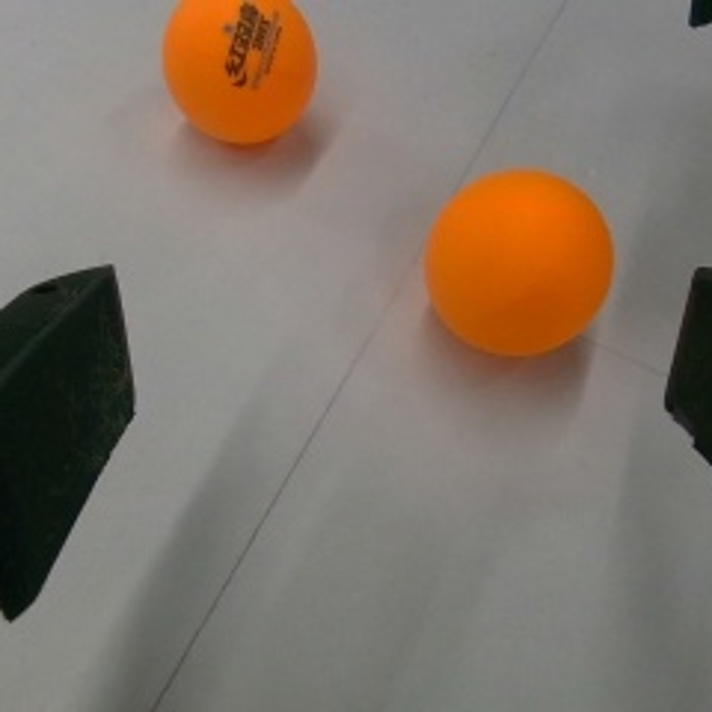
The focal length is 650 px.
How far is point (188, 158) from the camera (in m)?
0.178
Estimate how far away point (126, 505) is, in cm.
12.6
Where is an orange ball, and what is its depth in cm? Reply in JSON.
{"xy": [517, 259], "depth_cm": 12.5}
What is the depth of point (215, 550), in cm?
12.3
